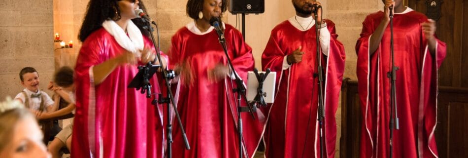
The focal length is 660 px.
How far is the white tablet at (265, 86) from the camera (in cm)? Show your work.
Edges: (265, 71), (265, 103)
Actual span parallel to the image plane ≈ 22.1 cm
Apparent span = 103 - 71 = 32 px
Distance = focal length · actual span / apparent span = 660 · 22.1 / 32 = 455.8 cm
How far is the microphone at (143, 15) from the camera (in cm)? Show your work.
Edges: (137, 9), (150, 21)
Actual span parallel to the image plane ≈ 10.9 cm
Apparent span = √((150 - 137)² + (21 - 9)²) = 18 px
Distance = focal length · actual span / apparent span = 660 · 10.9 / 18 = 399.7 cm
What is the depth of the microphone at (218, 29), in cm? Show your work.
Edges: (212, 17), (225, 41)
Actual span parallel to the image plane ≈ 16.9 cm
Apparent span = √((225 - 212)² + (41 - 17)²) = 27 px
Distance = focal length · actual span / apparent span = 660 · 16.9 / 27 = 413.1 cm
